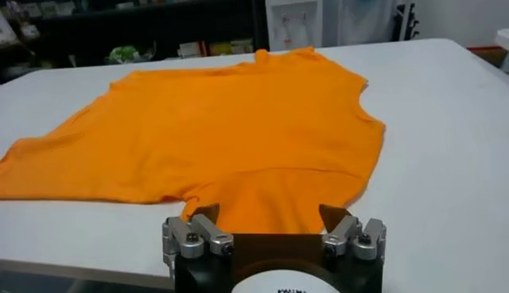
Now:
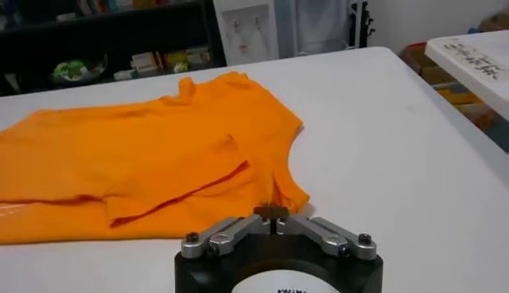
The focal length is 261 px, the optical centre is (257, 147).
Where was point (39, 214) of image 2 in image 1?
[167, 144]
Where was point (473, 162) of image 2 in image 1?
out of view
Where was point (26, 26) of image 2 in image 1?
[92, 12]
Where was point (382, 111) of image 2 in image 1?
[452, 88]
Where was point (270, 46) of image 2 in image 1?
[313, 42]
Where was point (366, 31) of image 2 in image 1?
[409, 33]
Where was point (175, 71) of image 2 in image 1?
hidden
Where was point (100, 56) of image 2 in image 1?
[150, 43]
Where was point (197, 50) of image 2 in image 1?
[241, 42]
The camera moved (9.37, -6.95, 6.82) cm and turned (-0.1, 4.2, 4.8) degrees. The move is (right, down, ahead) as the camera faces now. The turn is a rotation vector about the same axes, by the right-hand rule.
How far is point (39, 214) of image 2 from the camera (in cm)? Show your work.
Match in image 1: (167, 144)
Lens distortion: small
Without the rotation = (167, 144) rotated by (0.1, -4.2, -4.8) degrees = (145, 152)
Parallax in x = 145 - 39 = 106 px
Pixels from centre = 145 - 257 = -112 px
Depth = (focal length * move right - pixels from centre * move ahead) / parallax = (261 * 9.37 - (-112) * 6.82) / 106 = (2445.57 - (-763.84)) / 106 = 3209.41 / 106 = 30.3 cm
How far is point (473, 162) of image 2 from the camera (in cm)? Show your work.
Match in image 1: out of view, so can't triangulate
Estimated depth: about 26.6 cm
